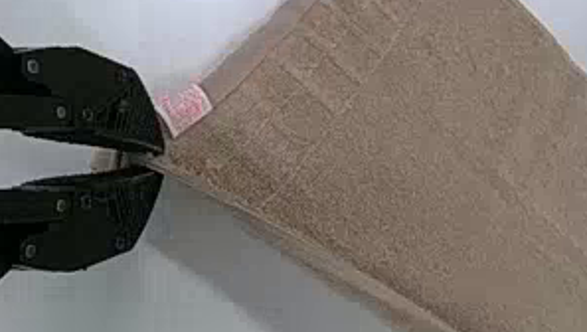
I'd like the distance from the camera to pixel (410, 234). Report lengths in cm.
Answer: Pixel (410, 234) appears at a camera distance of 27 centimeters.
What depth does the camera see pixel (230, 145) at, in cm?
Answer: Pixel (230, 145) sits 24 centimeters from the camera.
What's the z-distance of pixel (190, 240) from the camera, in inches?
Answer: The depth of pixel (190, 240) is 9 inches.
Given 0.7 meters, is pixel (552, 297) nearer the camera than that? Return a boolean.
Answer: True
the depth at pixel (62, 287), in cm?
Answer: The distance between the lens and pixel (62, 287) is 21 centimeters.
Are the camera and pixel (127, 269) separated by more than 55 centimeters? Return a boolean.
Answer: False
